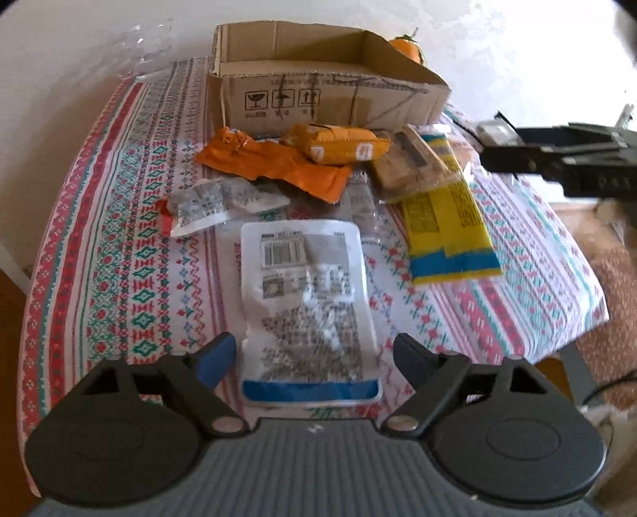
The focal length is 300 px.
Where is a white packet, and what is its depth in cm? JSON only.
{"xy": [306, 302], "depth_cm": 16.9}
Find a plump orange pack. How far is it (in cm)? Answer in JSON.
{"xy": [334, 143], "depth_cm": 20.7}
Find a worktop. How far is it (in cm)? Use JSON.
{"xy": [119, 239], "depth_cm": 18.5}
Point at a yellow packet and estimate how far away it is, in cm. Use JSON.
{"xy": [450, 231], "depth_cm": 20.6}
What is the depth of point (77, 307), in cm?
15.0
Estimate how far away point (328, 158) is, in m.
0.212
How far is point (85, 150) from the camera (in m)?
0.237
